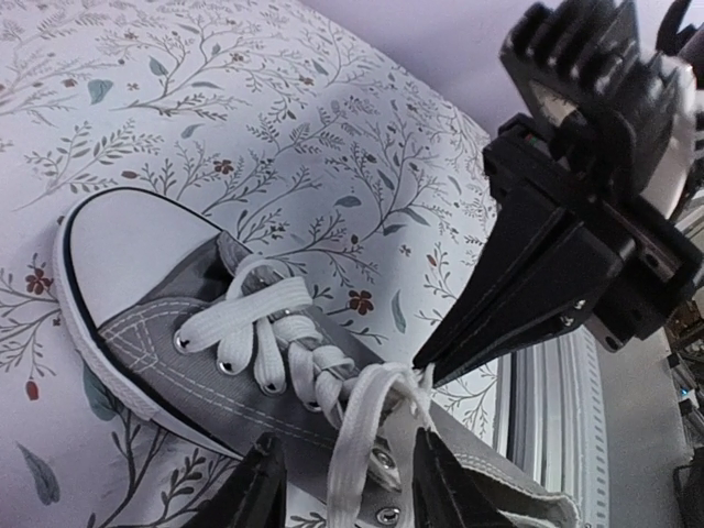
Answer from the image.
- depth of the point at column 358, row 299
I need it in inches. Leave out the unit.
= 8.9
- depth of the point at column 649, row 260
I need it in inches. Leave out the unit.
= 4.1
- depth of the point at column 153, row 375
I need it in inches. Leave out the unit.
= 4.2
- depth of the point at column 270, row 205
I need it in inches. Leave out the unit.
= 9.1
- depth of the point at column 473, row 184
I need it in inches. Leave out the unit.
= 16.4
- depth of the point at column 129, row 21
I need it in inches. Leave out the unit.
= 10.5
